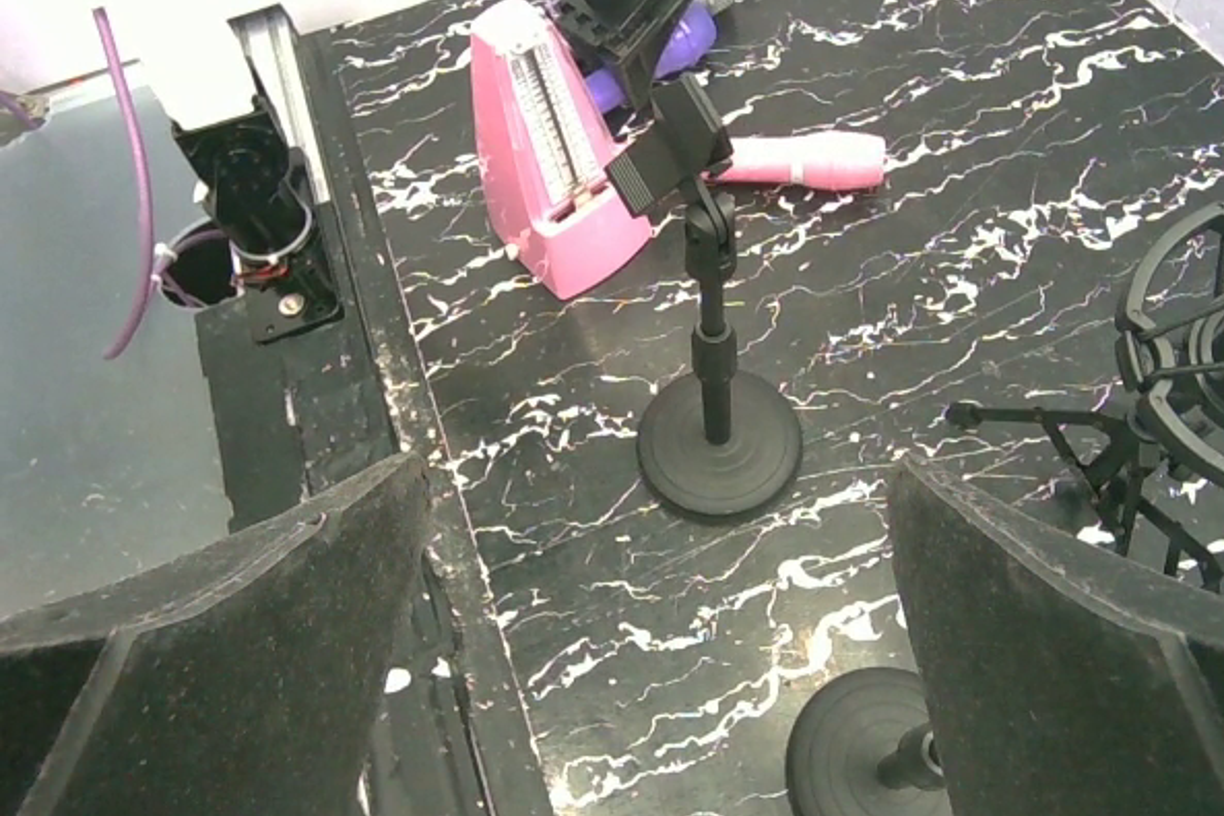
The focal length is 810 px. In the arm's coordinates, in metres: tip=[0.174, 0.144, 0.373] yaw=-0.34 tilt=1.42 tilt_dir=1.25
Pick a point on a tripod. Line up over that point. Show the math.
Tripod: at (717, 432)
Going straight down, the gripper lands at: (708, 737)
Error right in the picture ~ 0.010 m
Error up in the picture ~ 0.175 m
Picture right, in the arm's axes = (cos(yaw), sin(yaw)) = (cos(-0.34), sin(-0.34)) = (0.943, -0.333)
Picture up, in the arm's axes = (-sin(yaw), cos(yaw)) = (0.333, 0.943)
Move = error right * picture right + error up * picture up = 0.010 * (0.943, -0.333) + 0.175 * (0.333, 0.943) = (0.068, 0.162) m
New position = tip + move = (0.174, 0.144) + (0.068, 0.162) = (0.242, 0.306) m
Length of the move = sqrt(0.068**2 + 0.162**2) = 0.176 m
Already lined up (within 0.02 m)? 0.176 >= 0.02, so no
